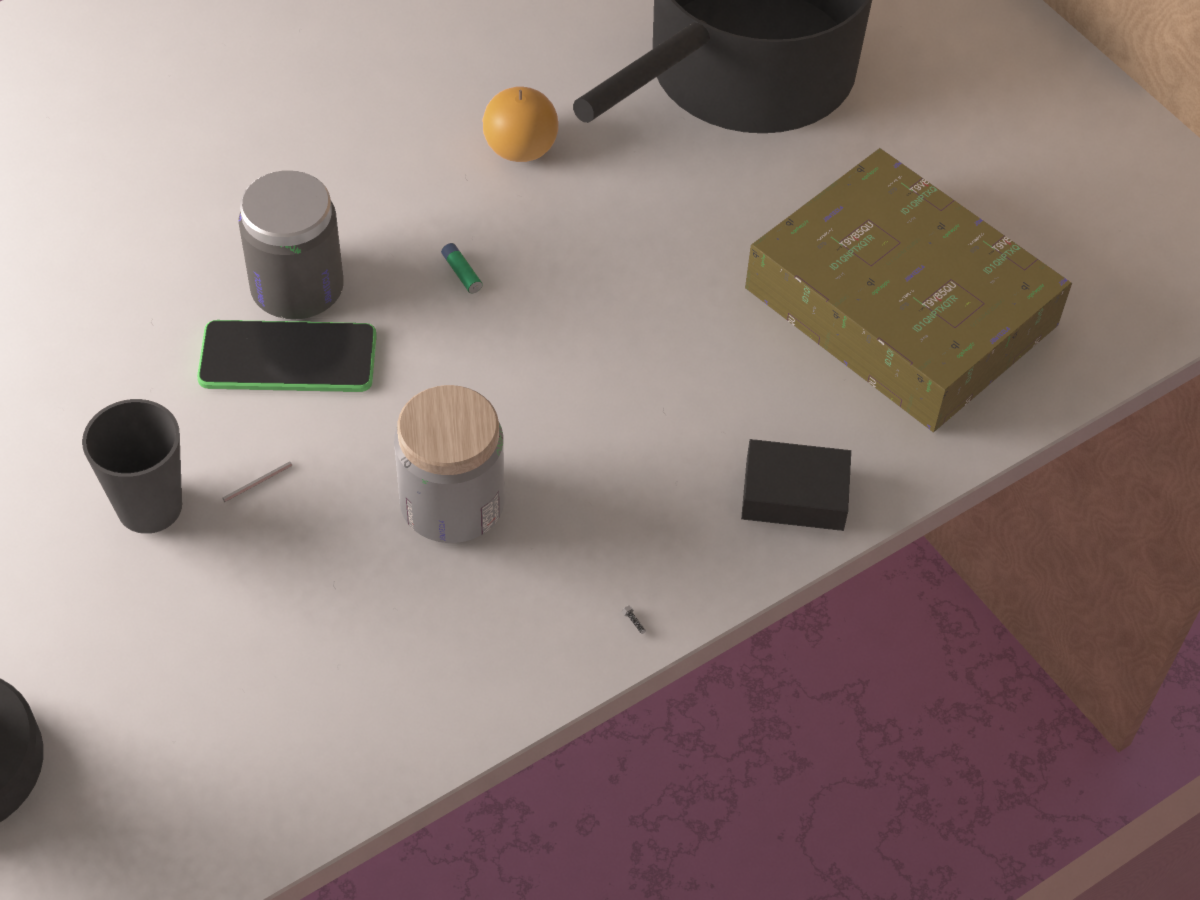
1. What's the camera depth reading for the box at (796, 485)?
Options: 0.87 m | 1.60 m
1.60 m
2. Please report the distance between the lens and the battery at (461, 268).
Options: 6.70 m | 0.89 m | 3.41 m | 1.74 m
1.74 m
3. Give the depth of point (51, 70) relative to the camera.
Options: 1.88 m | 0.92 m
1.88 m
4. Estimate the distance between the camera and point (793, 151).
Options: 1.85 m | 2.90 m
1.85 m
5. how far away is the box at (796, 485) from point (51, 70)
Options: 0.82 m | 0.53 m | 0.23 m | 0.35 m
0.82 m
6. In this picture, how far from the camera is point (603, 417)?
Options: 1.67 m | 0.32 m | 0.96 m | 0.55 m
1.67 m
7. Tell me by how much point (696, 843) is farther from the camera than point (406, 442).
Options: 0.91 m | 1.92 m | 0.43 m
0.91 m
